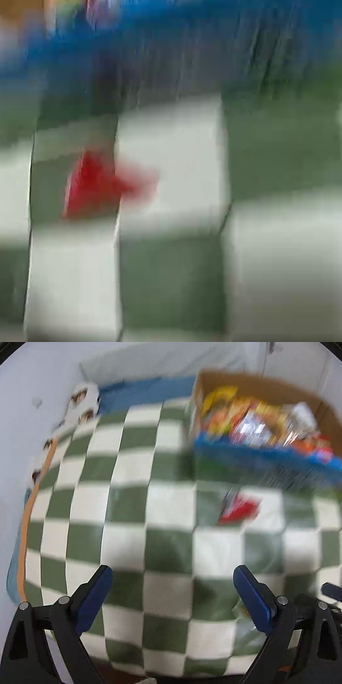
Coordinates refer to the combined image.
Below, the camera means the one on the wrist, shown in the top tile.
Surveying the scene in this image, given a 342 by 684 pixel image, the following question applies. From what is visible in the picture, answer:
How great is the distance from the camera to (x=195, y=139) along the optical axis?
0.819ft

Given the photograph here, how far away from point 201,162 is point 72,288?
0.411ft

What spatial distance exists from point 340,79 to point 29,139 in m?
0.238

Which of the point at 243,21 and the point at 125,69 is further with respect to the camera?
the point at 125,69

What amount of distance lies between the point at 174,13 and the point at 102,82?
80mm

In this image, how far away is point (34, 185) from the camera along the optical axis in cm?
29.8

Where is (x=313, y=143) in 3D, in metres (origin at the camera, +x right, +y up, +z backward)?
(0.080, 0.018, -0.213)

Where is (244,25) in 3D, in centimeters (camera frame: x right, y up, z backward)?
(3.4, 6.8, -17.1)

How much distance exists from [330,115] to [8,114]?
262 millimetres

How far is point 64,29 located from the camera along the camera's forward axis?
0.178m

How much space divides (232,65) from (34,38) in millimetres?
104

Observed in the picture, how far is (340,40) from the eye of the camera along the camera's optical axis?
17.1 centimetres

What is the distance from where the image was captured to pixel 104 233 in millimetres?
262

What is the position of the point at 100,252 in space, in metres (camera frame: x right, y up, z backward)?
(-0.048, -0.055, -0.259)

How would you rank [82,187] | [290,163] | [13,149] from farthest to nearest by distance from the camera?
[13,149], [82,187], [290,163]

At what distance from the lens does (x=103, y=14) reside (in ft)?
0.554

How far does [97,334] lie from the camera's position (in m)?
0.245

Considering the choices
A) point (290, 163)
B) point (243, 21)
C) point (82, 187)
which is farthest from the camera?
point (82, 187)

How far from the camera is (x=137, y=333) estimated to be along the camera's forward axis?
233 millimetres

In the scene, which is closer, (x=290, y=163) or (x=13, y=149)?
(x=290, y=163)

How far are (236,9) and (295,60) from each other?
5.1 cm

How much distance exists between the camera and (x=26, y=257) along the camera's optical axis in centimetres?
28.4

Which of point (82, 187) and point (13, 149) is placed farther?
point (13, 149)
